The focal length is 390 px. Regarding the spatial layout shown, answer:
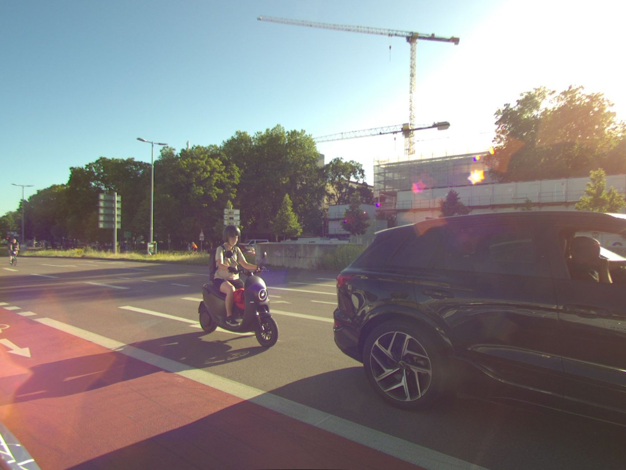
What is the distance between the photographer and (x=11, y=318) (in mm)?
7530

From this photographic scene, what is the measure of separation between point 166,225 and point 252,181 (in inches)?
756

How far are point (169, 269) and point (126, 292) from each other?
8801 millimetres

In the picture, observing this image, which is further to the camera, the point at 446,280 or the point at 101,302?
the point at 101,302

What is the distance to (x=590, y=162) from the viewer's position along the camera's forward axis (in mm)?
48606

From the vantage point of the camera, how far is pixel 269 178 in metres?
73.6

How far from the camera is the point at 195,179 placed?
207 ft

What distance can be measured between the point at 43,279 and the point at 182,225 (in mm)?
45007

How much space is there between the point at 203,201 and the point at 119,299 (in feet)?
191

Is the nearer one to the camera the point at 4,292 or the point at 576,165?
the point at 4,292

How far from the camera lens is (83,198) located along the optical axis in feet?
255

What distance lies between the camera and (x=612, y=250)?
3585 mm

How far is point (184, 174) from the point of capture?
6413cm

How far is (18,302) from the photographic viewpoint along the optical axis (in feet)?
31.2

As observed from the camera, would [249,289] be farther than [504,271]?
Yes

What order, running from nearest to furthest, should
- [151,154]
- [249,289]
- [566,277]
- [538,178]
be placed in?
1. [566,277]
2. [249,289]
3. [151,154]
4. [538,178]

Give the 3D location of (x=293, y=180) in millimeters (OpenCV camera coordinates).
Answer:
(-4124, -10801, 79736)

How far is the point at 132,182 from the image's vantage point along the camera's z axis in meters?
76.5

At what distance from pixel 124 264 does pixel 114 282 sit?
11.3 m

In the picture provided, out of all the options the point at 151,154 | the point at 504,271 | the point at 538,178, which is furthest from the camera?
the point at 538,178

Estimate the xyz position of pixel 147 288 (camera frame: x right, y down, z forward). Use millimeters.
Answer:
(-5290, 1636, 12297)

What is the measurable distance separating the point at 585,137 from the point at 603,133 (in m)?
1.76

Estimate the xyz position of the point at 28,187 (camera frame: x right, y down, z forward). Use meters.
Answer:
(-35.87, -5.81, 48.29)
